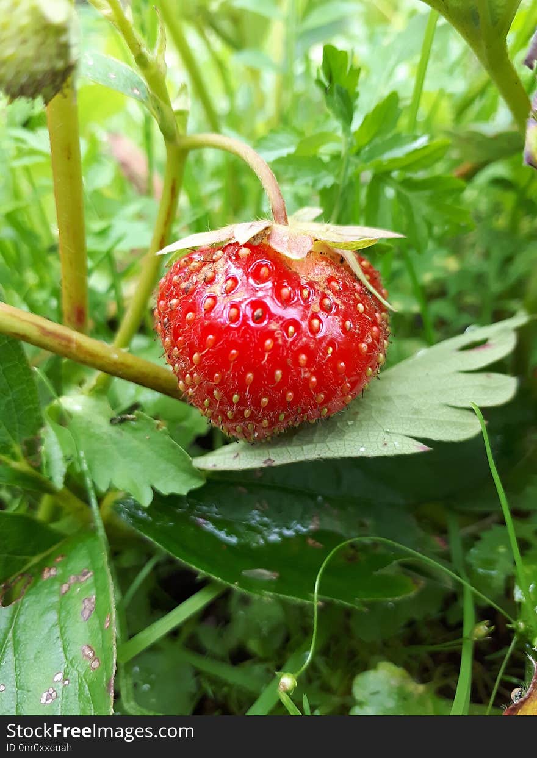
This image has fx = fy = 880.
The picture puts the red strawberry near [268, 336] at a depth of 10.9 centimeters.
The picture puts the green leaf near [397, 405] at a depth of 11.9 centimeters.
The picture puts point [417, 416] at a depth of 11.7 centimeters.
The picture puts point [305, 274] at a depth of 11.4 centimeters.
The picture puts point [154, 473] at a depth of 11.6 centimeters.
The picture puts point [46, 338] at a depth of 11.5 centimeters.
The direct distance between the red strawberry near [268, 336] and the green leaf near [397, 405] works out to 2.2 centimeters.
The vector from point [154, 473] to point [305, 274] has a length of 3.2 centimeters.
